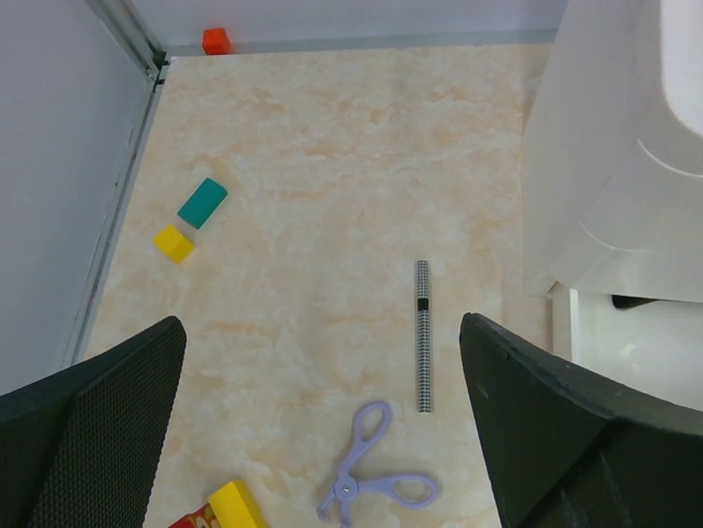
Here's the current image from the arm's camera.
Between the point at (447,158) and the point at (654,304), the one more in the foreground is the point at (654,304).
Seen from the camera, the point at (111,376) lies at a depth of 9.4 cm.
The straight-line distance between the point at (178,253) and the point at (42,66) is 23.0 cm.
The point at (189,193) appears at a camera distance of 49.5 cm.
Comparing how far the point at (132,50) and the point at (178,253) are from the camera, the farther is the point at (132,50).
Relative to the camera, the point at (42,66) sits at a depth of 44.7 cm.
